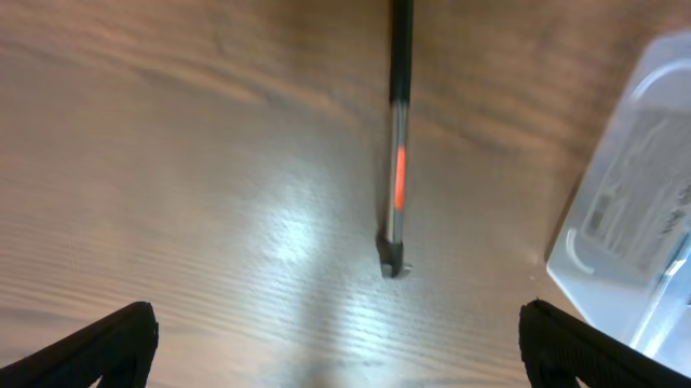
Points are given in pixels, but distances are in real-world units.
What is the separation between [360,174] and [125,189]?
158 mm

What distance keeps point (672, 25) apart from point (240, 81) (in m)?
0.258

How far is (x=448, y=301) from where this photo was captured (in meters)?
0.264

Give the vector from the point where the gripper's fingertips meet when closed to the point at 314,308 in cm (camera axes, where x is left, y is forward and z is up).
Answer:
(2.4, 17.0, -5.3)

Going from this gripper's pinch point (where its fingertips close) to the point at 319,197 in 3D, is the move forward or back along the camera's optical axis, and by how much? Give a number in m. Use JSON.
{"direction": "forward", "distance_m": 0.142}

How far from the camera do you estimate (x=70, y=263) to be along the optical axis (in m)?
0.252

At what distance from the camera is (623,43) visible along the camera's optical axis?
0.207 meters

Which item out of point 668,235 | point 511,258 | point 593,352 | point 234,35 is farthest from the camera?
point 511,258

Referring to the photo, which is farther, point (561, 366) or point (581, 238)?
point (581, 238)

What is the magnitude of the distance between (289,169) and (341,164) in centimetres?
3.4

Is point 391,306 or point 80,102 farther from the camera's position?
point 391,306

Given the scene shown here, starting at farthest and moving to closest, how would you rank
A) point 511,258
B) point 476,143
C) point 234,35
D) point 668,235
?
point 511,258 → point 476,143 → point 234,35 → point 668,235

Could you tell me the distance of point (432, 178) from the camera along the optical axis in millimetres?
233

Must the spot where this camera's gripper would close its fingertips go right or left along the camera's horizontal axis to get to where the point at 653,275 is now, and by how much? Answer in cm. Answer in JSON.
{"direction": "right", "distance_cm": 13.9}

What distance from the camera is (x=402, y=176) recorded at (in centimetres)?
23.1

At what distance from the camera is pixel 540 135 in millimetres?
224

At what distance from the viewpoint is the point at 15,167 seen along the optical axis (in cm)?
23.0

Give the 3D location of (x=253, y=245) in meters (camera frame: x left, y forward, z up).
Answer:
(0.067, 0.248, -0.036)

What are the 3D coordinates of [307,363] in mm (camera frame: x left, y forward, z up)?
(33, 282, -137)

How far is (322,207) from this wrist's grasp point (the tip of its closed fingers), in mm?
147

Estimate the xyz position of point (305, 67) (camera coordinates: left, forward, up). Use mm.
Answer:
(26, 211, 77)

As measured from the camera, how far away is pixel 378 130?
0.223m

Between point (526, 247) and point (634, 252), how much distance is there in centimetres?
7.9

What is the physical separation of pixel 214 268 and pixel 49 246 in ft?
0.387

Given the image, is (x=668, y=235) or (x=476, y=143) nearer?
(x=668, y=235)

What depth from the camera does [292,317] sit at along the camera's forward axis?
268mm

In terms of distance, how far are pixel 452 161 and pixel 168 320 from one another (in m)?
0.242
